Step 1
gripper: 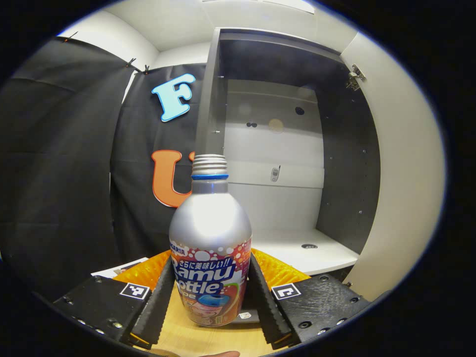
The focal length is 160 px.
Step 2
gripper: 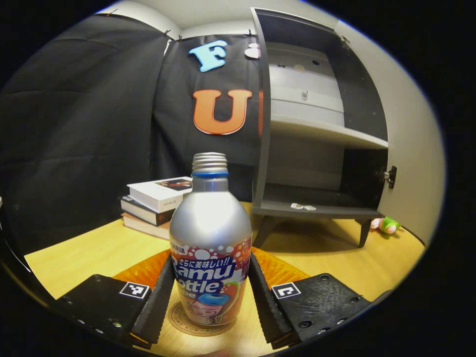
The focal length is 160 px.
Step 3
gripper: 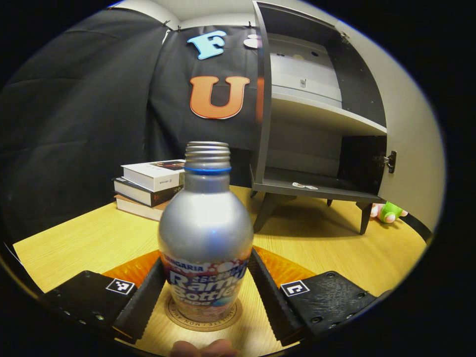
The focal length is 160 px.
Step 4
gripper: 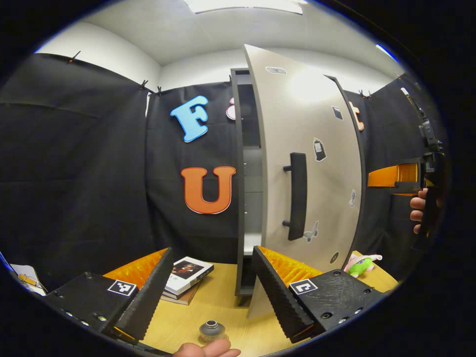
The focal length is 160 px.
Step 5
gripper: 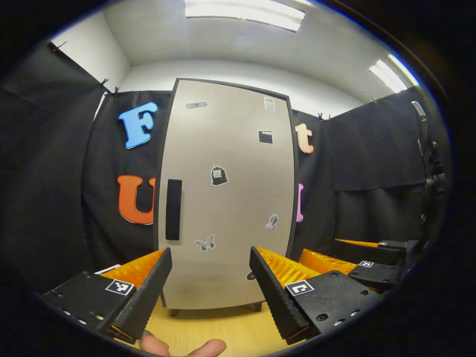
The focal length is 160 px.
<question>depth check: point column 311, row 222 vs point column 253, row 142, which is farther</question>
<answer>Point column 311, row 222.</answer>
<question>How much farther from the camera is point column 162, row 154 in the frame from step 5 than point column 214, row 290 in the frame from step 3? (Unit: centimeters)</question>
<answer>24.2 cm.</answer>
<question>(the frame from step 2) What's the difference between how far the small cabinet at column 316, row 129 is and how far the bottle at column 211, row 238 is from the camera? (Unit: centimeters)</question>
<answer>20.0 cm.</answer>
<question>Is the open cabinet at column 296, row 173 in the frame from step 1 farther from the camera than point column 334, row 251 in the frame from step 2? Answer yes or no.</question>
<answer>Yes.</answer>
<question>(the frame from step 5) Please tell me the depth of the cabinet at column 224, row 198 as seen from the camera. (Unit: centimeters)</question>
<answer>36.0 cm.</answer>
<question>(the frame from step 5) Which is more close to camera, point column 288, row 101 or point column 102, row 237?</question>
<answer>Point column 288, row 101.</answer>
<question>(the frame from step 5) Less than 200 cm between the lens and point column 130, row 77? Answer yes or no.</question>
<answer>Yes.</answer>
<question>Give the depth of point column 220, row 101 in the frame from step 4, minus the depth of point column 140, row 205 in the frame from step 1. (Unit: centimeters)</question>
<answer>30.7 cm.</answer>
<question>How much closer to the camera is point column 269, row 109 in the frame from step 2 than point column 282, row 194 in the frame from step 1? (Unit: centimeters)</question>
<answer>22.4 cm.</answer>
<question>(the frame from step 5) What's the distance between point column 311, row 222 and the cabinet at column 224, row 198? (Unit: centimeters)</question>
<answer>83.7 cm.</answer>
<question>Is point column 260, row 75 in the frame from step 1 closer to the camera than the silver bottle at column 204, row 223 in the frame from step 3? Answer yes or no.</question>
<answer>No.</answer>
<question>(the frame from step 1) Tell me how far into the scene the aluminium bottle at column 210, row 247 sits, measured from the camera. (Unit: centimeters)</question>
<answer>8.2 cm.</answer>
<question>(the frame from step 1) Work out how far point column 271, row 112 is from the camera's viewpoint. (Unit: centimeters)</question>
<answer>49.9 cm.</answer>
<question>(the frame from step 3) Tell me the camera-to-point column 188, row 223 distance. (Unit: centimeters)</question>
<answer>8.3 cm.</answer>
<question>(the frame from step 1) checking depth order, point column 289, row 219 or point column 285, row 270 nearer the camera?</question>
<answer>Point column 285, row 270.</answer>
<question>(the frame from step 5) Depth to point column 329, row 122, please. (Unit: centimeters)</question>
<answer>112.7 cm.</answer>
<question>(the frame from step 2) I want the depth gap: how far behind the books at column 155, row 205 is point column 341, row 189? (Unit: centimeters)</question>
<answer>19.3 cm.</answer>
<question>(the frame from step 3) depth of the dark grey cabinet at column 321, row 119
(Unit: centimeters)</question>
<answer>34.6 cm.</answer>
